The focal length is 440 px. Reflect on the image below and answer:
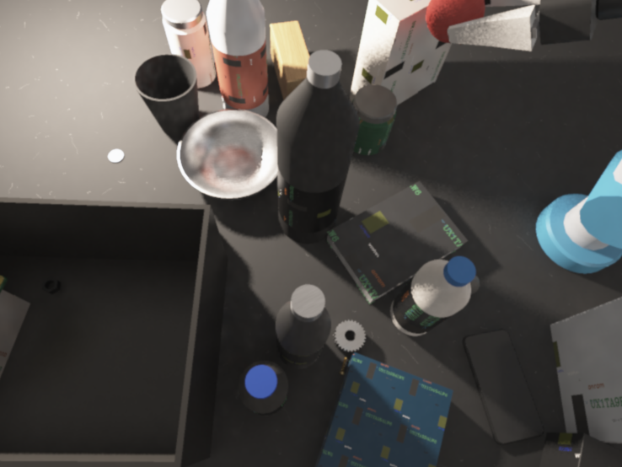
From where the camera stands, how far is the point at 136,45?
797 millimetres

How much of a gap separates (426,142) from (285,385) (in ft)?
1.592

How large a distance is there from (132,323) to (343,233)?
12.48 inches

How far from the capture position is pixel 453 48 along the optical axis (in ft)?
2.758

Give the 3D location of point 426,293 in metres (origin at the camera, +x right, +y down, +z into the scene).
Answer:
(0.129, 0.068, 0.489)

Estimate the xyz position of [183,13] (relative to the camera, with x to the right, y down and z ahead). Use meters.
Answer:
(-0.187, -0.321, 0.645)

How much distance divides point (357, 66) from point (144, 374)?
1.810ft

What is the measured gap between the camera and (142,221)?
510mm

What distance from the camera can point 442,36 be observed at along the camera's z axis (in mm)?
548

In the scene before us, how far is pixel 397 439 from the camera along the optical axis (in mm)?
520

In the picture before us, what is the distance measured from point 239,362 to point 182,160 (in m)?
0.310

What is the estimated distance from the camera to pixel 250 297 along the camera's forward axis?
61.7cm

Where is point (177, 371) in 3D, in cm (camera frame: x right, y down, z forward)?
(-17.5, 18.0, 56.7)

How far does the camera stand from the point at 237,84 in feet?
2.137

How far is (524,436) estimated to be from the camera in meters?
0.555

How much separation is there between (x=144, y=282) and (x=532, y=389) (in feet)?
1.815

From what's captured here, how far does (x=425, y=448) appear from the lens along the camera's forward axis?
51.8 centimetres
